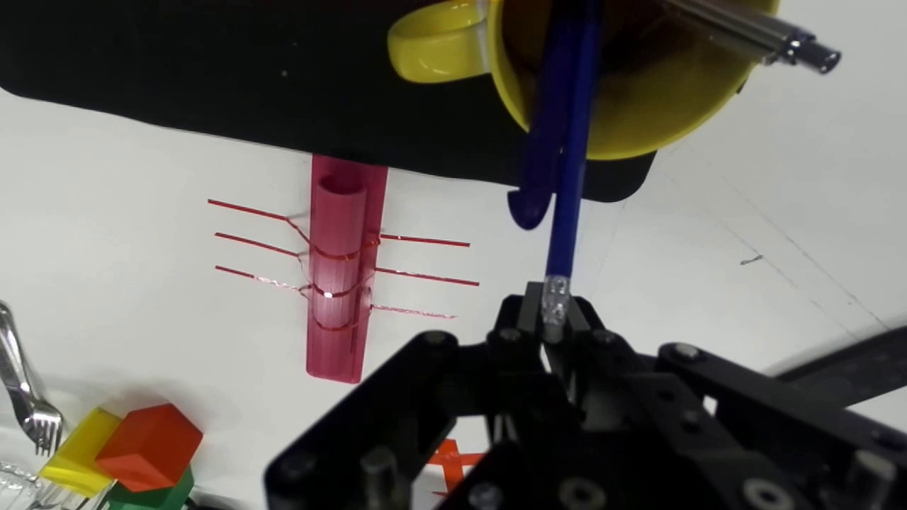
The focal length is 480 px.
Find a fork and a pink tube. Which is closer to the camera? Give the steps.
Fork: at (40, 418), depth: about 44.8 cm
Pink tube: at (339, 276), depth: about 29.7 cm
Depths: 29.7 < 44.8
Answer: pink tube
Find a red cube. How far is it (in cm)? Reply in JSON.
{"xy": [151, 442], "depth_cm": 40.2}
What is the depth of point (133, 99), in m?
0.267
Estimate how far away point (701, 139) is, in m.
0.256
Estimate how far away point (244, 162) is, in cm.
28.7
